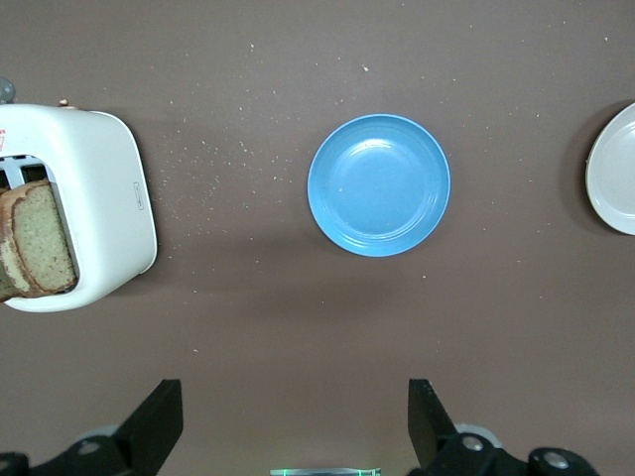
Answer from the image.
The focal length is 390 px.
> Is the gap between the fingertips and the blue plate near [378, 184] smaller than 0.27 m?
no
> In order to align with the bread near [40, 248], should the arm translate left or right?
Horizontally, the bread near [40, 248] is offset from the gripper to the left.
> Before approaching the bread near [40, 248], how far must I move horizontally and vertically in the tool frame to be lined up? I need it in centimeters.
Aligning the claw with the bread near [40, 248] in gripper coordinates takes 26.1 cm left and 3.8 cm up.
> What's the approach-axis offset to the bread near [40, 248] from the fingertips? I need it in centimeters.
The fingertips would come level with the bread near [40, 248] after a forward move of 20.7 cm.
